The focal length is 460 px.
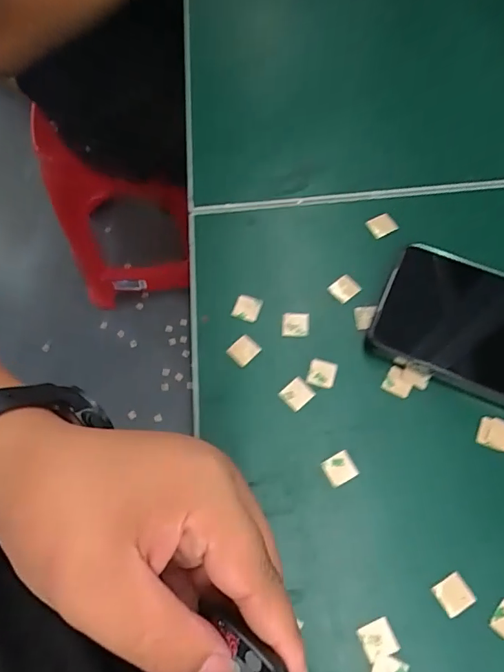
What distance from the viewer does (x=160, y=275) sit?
999mm

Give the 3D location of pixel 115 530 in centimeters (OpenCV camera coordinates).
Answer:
(-4.7, 6.8, 15.7)

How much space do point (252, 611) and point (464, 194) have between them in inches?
11.90

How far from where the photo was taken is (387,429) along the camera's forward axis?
10.45 inches

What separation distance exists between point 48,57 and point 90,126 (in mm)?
94

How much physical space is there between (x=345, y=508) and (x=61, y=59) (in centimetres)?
57.1

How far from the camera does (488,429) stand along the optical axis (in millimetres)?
262

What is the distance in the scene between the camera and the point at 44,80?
59.1 cm

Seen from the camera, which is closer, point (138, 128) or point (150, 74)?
point (150, 74)

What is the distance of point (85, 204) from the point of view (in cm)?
84.0

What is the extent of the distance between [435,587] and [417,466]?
60 mm

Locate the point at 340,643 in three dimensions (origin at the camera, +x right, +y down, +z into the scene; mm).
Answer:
(44, 152, 224)

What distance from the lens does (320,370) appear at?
0.28m

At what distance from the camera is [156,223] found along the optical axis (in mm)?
1147

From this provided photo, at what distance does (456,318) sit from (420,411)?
0.37 meters

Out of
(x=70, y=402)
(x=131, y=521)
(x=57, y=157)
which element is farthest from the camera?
(x=57, y=157)

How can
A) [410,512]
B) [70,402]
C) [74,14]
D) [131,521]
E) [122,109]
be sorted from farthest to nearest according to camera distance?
1. [122,109]
2. [74,14]
3. [410,512]
4. [70,402]
5. [131,521]

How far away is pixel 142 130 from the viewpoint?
0.62 meters

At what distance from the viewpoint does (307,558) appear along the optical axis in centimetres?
23.9

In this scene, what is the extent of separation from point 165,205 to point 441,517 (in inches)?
27.72

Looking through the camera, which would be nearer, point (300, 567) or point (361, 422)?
point (300, 567)

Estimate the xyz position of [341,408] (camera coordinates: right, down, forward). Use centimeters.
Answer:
(5.3, 4.3, 27.2)

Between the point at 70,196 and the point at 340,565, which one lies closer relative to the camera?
the point at 340,565
